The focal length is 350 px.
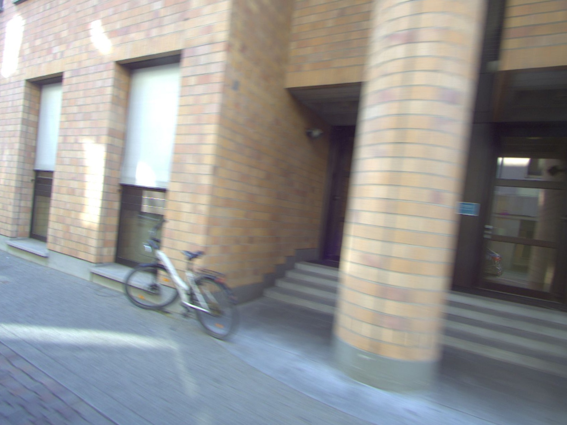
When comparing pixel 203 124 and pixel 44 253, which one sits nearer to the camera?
pixel 203 124

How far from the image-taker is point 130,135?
18.6 ft

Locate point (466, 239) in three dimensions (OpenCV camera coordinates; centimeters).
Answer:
(331, 49, 653)

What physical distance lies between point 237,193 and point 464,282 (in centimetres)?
445

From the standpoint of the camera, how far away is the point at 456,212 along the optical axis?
3.42 meters

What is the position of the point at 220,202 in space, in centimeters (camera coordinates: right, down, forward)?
(-84, -12, 464)

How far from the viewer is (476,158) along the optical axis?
6.53 m

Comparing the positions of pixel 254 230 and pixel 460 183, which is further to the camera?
pixel 254 230

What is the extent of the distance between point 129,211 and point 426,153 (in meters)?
4.76

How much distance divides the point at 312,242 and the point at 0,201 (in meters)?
6.80

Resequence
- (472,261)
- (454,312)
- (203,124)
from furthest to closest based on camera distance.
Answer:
(472,261)
(454,312)
(203,124)

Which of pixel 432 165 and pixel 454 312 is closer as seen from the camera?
pixel 432 165

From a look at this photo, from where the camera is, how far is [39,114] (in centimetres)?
718

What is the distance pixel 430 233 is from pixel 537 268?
7.77m

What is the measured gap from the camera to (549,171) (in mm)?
9271

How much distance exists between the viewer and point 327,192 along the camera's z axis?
25.5ft

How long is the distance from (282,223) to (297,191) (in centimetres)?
78

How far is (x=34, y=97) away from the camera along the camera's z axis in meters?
7.12

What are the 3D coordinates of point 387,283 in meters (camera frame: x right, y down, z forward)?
(0.94, 0.62, 3.22)

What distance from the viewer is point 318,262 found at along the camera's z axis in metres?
7.38

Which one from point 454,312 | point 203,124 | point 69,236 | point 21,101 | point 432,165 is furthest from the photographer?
point 21,101

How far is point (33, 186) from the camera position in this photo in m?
7.23

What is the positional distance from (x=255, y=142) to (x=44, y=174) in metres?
5.24
